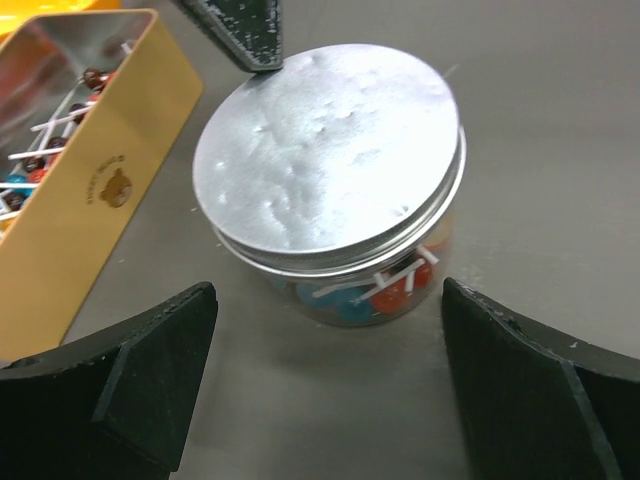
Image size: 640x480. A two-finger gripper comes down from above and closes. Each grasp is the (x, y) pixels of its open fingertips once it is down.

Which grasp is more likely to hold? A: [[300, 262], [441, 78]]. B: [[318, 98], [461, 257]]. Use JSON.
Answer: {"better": "B", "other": "finger_hits_object"}

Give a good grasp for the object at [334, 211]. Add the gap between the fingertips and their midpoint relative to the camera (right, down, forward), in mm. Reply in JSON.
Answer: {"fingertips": [[274, 308], [360, 98]], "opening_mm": 90, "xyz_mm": [-1, -18, 141]}

